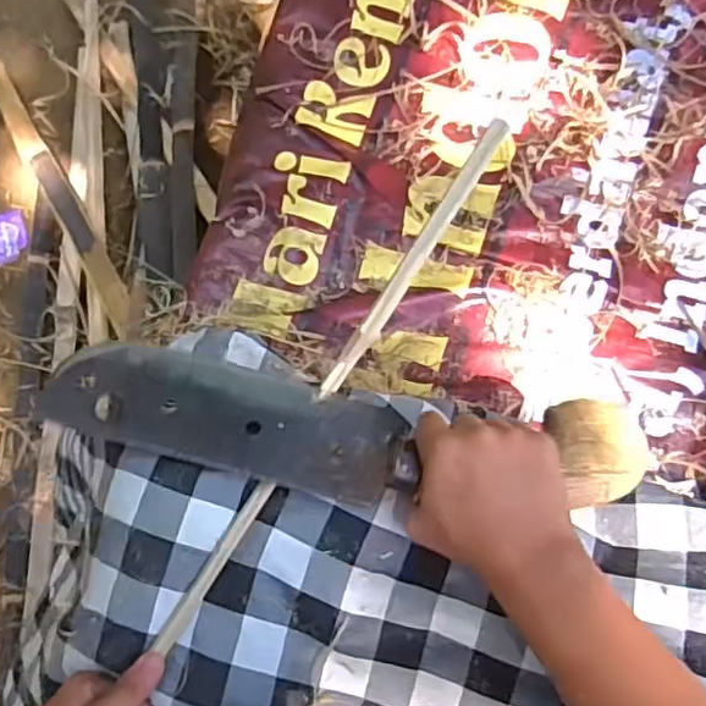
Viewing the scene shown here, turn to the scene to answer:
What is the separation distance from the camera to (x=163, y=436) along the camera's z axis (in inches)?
17.42

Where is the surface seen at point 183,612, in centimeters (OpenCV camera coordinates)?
(-10.4, 16.4, 43.1)

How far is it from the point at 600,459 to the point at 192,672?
0.934 feet

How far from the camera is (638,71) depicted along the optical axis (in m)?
0.717

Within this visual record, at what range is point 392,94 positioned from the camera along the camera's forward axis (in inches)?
28.95

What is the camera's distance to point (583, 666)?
349 millimetres

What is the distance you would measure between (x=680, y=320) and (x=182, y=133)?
726 mm

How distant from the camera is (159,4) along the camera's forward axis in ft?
4.111

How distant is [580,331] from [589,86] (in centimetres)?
23.5

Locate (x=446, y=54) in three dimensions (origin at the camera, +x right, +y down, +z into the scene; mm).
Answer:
(94, -284, 741)

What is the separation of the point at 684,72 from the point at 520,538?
1.817ft

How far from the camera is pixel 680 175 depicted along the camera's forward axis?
2.304 feet

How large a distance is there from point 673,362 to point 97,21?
99.9 cm

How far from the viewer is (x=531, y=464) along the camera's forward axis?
15.94 inches

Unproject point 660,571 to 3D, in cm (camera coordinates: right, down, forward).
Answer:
(19.9, 14.4, 44.6)

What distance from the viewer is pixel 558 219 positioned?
0.694 meters

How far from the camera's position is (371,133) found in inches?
28.75
